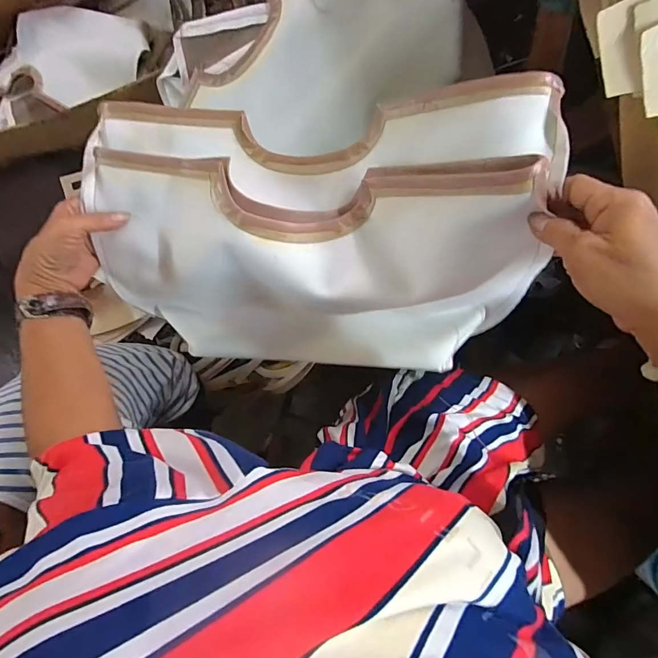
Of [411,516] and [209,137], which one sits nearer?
[411,516]

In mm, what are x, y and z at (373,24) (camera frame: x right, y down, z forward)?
(54, -370, 494)

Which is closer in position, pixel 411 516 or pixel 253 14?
pixel 411 516

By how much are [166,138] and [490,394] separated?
1.394ft

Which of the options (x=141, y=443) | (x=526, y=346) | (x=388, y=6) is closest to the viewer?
(x=141, y=443)

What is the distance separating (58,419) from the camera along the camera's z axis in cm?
30.9

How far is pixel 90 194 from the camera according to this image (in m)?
0.386

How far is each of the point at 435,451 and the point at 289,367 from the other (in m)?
0.471

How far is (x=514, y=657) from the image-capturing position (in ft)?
0.614

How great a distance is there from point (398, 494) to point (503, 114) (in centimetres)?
27.0

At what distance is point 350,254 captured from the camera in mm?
361

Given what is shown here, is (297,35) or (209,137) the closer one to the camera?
(209,137)

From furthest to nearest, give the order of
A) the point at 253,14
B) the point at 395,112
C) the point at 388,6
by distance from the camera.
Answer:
1. the point at 253,14
2. the point at 388,6
3. the point at 395,112

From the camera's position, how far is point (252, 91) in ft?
1.709

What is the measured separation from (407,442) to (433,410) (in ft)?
0.192

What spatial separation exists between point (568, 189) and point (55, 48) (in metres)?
0.993

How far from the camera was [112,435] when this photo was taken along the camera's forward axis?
31.0cm

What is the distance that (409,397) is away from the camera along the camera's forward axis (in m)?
0.443

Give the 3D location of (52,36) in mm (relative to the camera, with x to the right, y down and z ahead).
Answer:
(-554, -586, 814)

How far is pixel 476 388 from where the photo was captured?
0.456 meters

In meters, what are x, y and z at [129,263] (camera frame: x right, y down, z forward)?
(-0.199, -0.066, 0.406)

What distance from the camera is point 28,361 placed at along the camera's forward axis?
0.332 meters

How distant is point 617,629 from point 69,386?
1.614 m
